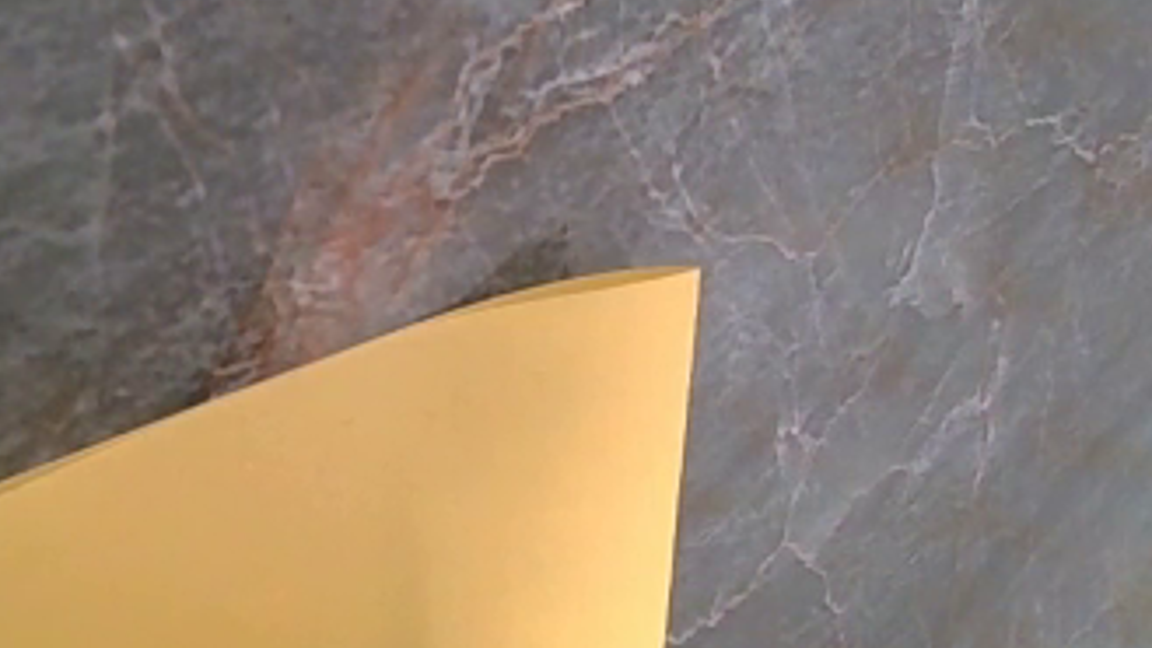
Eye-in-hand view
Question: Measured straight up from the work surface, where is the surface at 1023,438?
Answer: 0.0 centimetres.

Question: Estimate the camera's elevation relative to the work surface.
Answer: 5.7 centimetres.

